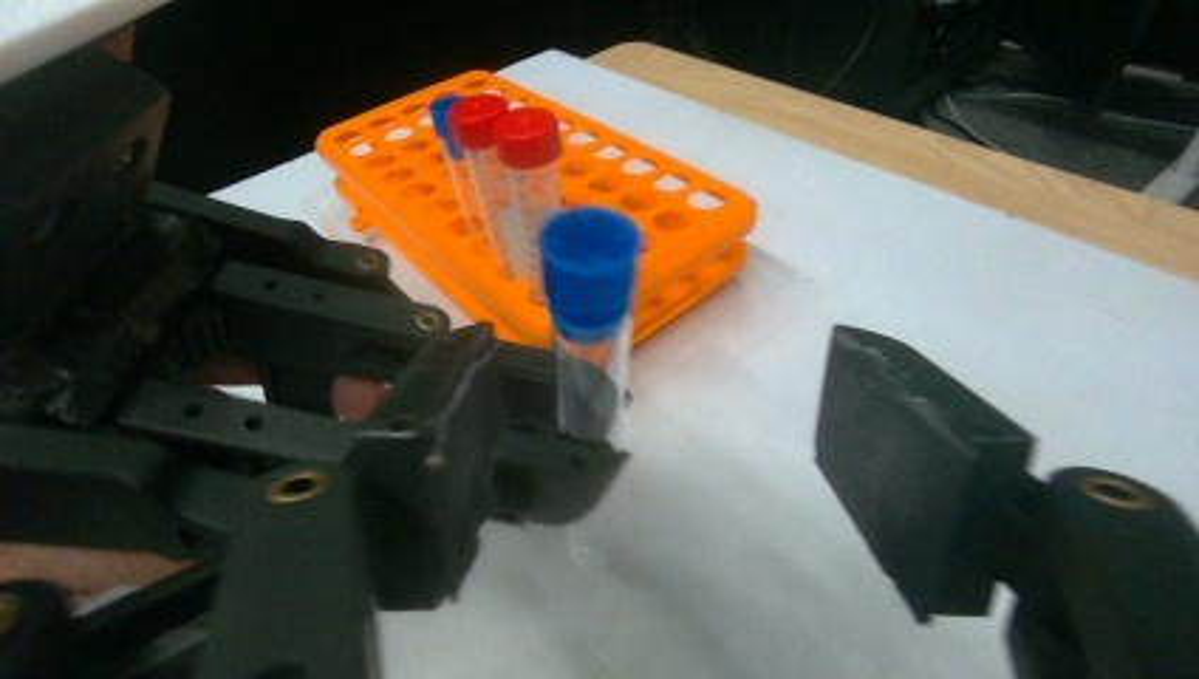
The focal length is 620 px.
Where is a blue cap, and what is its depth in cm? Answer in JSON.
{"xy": [589, 233], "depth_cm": 9.7}
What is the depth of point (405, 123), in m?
0.367
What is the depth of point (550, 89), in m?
0.491
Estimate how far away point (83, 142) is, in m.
0.112
